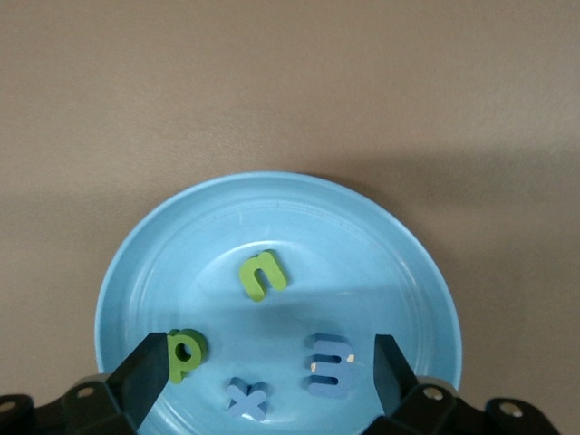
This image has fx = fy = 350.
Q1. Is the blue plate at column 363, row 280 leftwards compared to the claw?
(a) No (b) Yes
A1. (a) No

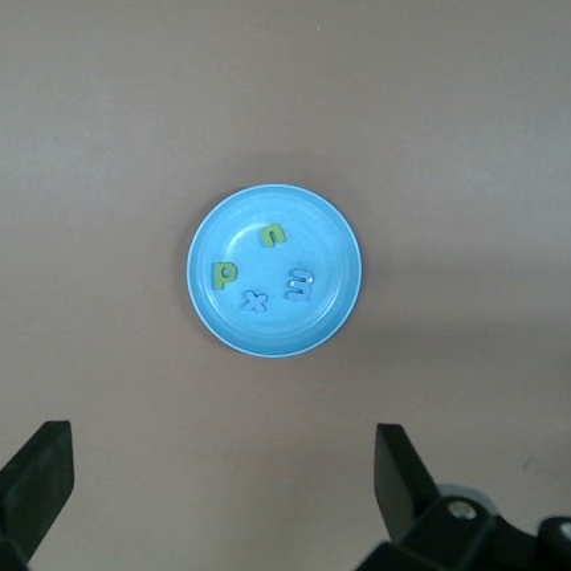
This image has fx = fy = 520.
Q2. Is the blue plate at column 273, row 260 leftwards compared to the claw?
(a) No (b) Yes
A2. (a) No

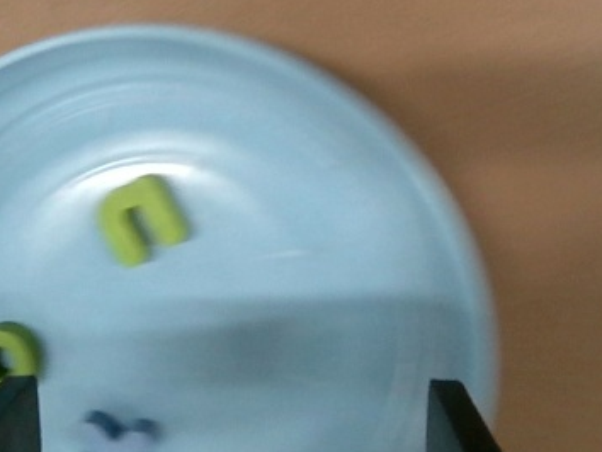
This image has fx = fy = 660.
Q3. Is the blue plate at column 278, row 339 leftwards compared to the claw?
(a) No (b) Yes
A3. (a) No

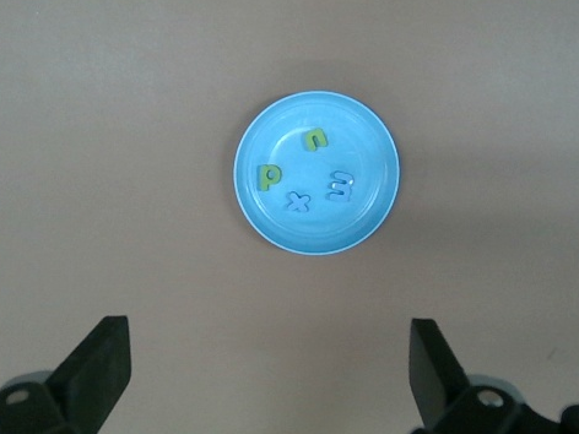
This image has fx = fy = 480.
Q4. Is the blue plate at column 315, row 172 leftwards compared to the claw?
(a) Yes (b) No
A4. (b) No

